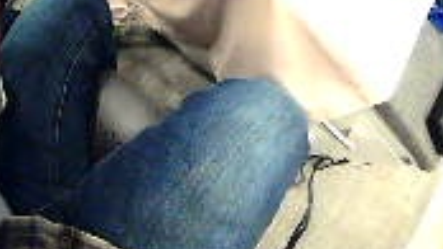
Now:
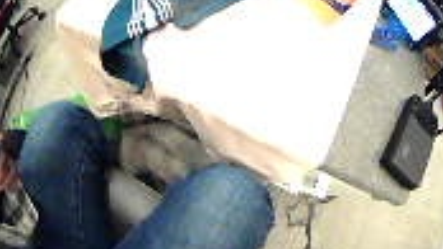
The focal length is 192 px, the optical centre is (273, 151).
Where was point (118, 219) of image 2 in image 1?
[104, 134]
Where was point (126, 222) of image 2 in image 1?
[113, 138]
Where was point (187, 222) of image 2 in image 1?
[217, 133]
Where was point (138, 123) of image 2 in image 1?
[139, 45]
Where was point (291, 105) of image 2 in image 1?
[369, 32]
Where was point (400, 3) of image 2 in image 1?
out of view
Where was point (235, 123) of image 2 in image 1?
[314, 24]
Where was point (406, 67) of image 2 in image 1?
out of view
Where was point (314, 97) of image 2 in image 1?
[387, 35]
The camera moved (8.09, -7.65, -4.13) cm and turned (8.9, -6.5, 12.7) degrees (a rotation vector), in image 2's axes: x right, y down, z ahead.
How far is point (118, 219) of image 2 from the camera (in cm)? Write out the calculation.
Match in image 1: (104, 134)
Lens distortion: too large to triangulate
Depth by eye ≈ 30.7 cm
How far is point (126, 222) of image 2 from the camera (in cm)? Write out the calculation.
Match in image 1: (113, 138)
Lens distortion: too large to triangulate
Depth by eye ≈ 31.1 cm
